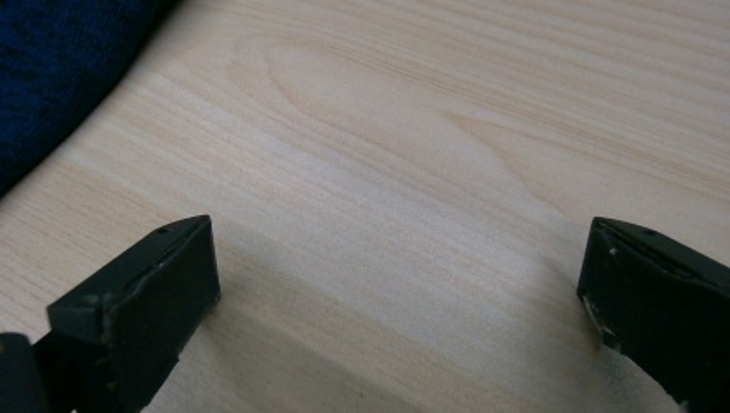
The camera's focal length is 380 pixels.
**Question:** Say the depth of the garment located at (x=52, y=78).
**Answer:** Approx. 4.6 inches.

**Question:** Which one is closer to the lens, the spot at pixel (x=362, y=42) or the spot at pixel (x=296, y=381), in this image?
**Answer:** The spot at pixel (x=296, y=381).

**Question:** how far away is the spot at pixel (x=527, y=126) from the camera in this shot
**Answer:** Approx. 4.8 inches.

